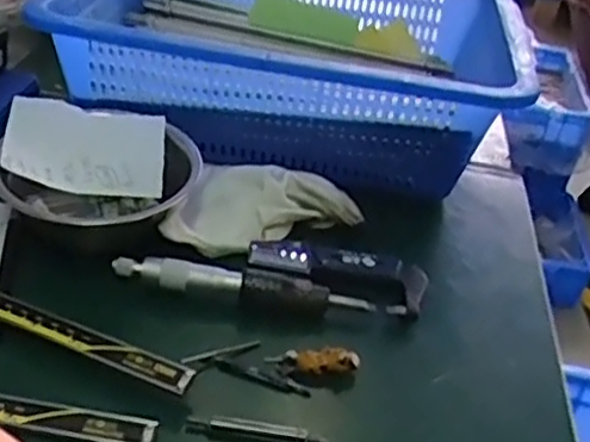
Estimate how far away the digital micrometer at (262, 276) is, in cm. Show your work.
Endpoints: (115, 258), (423, 298)
Actual size ≈ 18.8 cm
Size in the image = √((423 − 115)² + (298 − 258)²) = 311 px
Focal length ≈ 790 px
Distance from the camera = focal length × actual size ÷ size in the image = 790 × 18.8 ÷ 311 = 47.8 cm
